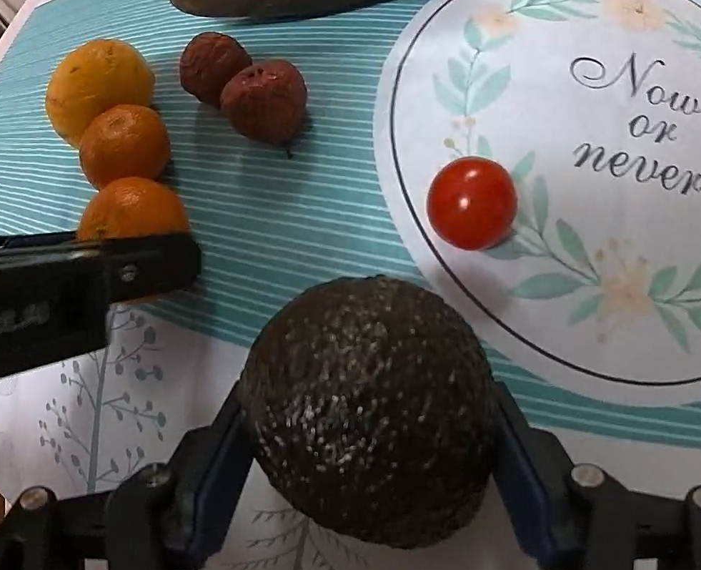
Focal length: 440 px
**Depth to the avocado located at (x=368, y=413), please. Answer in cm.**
7.8 centimetres

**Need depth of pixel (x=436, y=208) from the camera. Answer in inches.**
4.8 inches

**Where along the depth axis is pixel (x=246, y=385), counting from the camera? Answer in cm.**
9.2 centimetres

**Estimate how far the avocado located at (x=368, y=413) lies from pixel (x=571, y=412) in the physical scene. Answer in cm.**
7.6 centimetres

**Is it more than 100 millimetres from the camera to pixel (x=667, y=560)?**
No

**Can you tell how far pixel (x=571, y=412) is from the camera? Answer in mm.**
117 millimetres

